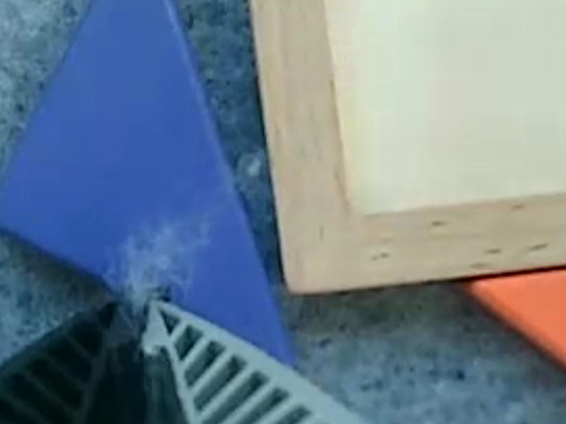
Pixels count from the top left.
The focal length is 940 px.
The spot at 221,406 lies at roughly 10 cm from the camera.
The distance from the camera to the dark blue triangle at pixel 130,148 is 12 cm.
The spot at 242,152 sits 13 cm from the camera.
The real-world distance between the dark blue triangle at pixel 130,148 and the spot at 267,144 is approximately 2 cm.
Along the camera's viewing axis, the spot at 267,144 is 12 cm out.
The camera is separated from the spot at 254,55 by 13 cm.
